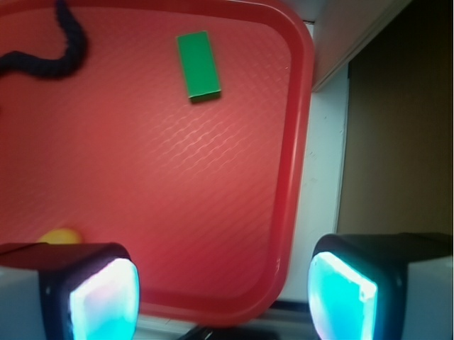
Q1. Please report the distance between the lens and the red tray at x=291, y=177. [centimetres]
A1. From the lens, the red tray at x=291, y=177 is about 21.2cm away.

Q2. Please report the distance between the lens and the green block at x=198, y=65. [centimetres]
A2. The green block at x=198, y=65 lies at roughly 22.3cm from the camera.

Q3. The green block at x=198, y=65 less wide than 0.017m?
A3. no

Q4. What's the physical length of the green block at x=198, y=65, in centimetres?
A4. The span of the green block at x=198, y=65 along its longest direction is 6.7cm.

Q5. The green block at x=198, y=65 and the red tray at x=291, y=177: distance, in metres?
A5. The real-world distance between the green block at x=198, y=65 and the red tray at x=291, y=177 is approximately 0.137m.

